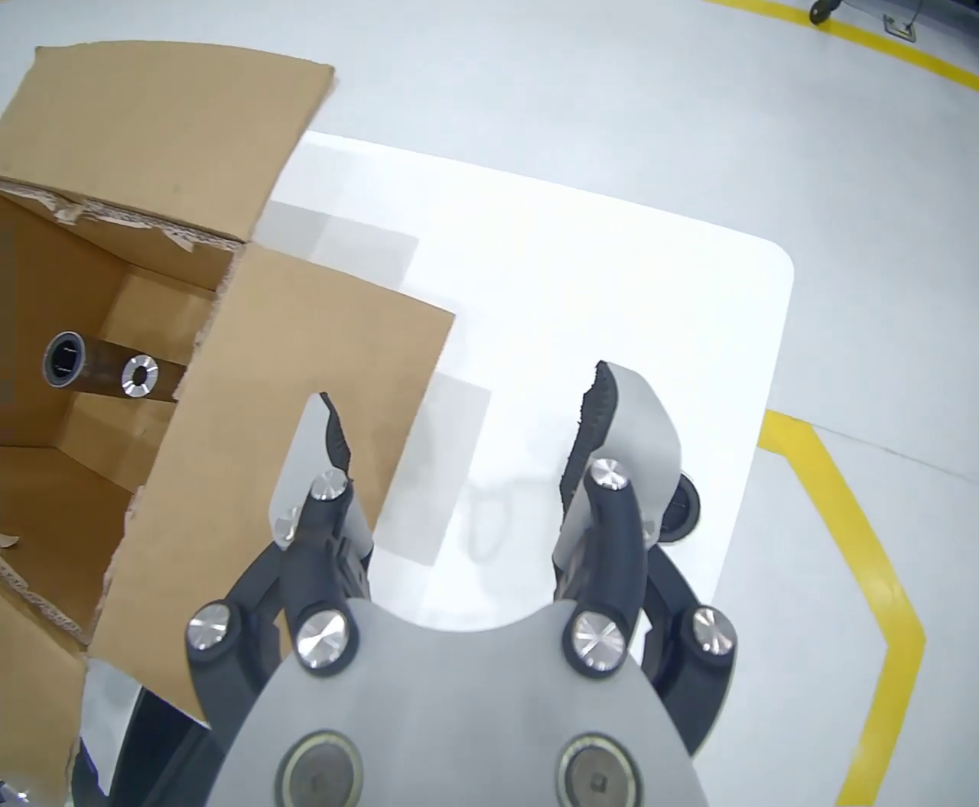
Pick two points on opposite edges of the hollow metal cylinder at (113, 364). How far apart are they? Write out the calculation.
Real size ≈ 4.8 cm
Edge pixels: (105, 395), (119, 345)
Size in the image = sqrt((119 - 105)^2 + (395 - 345)^2) = 52 px
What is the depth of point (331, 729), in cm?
4.8
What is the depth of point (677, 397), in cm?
30.1
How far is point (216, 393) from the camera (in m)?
0.18
